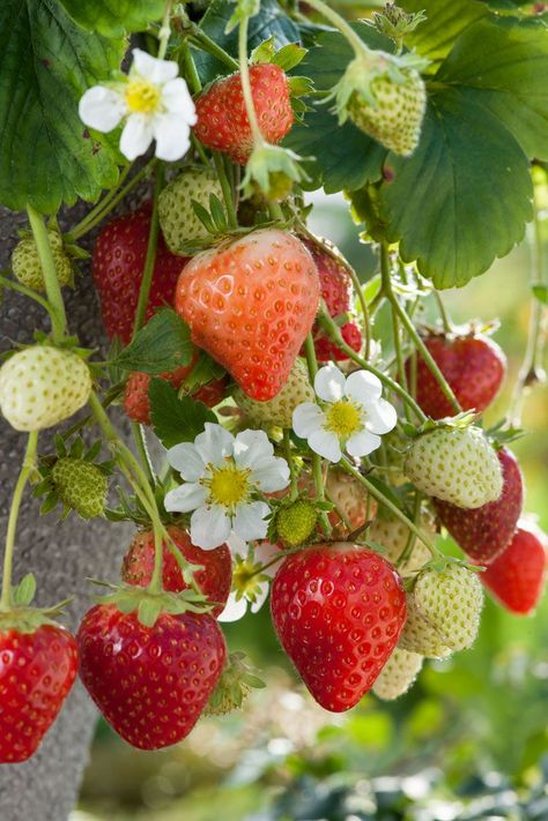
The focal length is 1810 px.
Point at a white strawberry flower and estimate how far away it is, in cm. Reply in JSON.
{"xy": [226, 484], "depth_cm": 44.7}
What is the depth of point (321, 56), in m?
0.480
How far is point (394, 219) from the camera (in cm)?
49.3
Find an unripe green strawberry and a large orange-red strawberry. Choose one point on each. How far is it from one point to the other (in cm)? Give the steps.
Unripe green strawberry: at (456, 467), depth ≈ 47.2 cm
Large orange-red strawberry: at (252, 307), depth ≈ 42.6 cm
Offset in the image plane ≈ 6.6 cm
Depth offset = 47.2 - 42.6 = 4.6 cm
Total distance = sqrt(offset in the image plane^2 + depth offset^2) = sqrt(6.6^2 + 4.6^2) = 8.0 cm
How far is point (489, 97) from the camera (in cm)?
50.2
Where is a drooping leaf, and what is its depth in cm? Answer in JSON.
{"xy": [158, 345], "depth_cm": 43.0}
